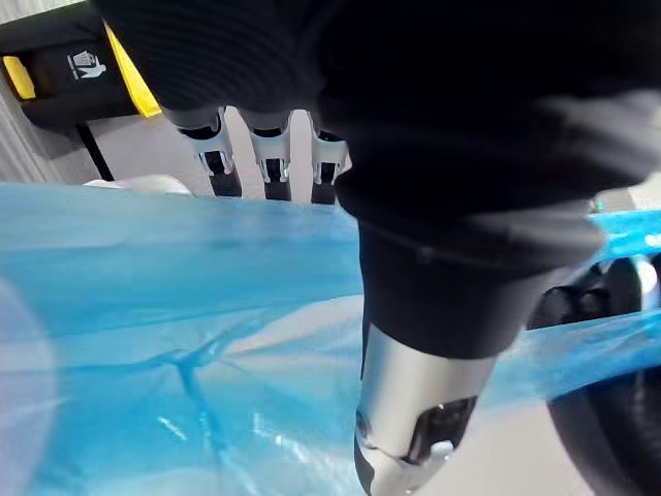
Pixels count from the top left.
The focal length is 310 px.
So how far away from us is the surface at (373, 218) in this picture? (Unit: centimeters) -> 6.2 cm
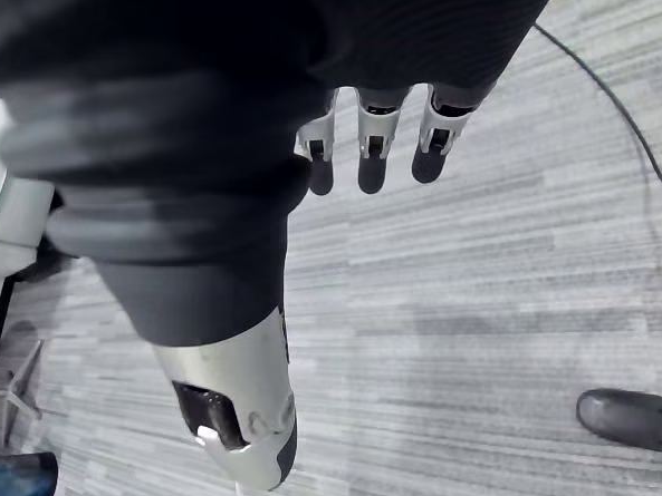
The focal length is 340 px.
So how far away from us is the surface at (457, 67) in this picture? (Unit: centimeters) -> 6.8 cm
